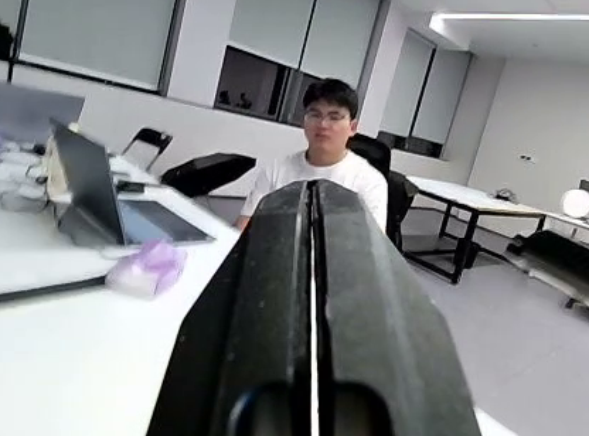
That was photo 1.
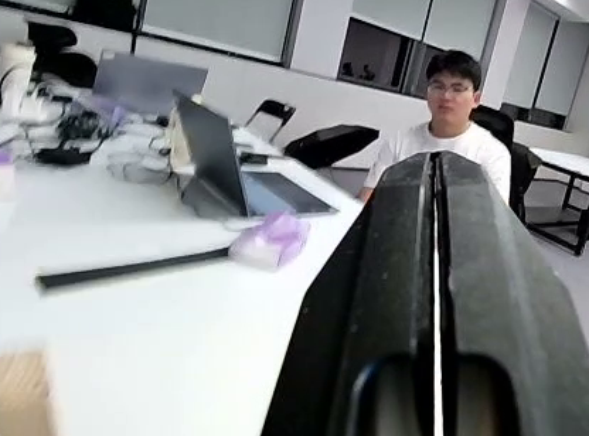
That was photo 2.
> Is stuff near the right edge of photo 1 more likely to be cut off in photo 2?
Yes
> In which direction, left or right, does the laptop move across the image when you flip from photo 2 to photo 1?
Left
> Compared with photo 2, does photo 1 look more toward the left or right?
Right
